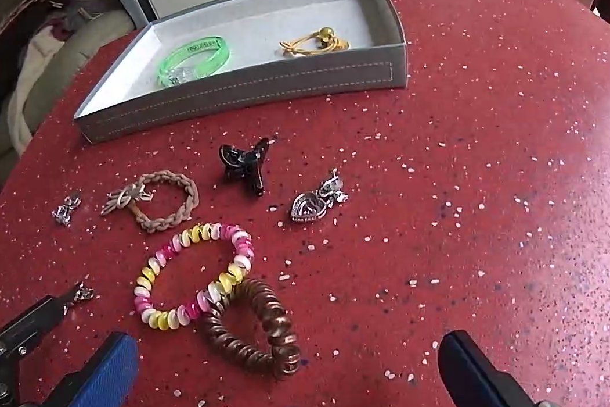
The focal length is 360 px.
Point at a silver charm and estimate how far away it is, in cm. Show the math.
Location: (311, 204)
Endpoints: (291, 218), (342, 182)
Size in pixels = √((342 - 291)² + (218 - 182)²) = 62 px
Physical size ≈ 3.4 cm
Depth = focal length · physical size / size in pixels = 360 · 3.4 / 62 = 19.7 cm
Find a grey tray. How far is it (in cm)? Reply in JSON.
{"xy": [304, 0], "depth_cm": 35.9}
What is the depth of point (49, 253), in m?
0.237
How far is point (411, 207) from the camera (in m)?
0.179
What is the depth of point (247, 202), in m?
0.209
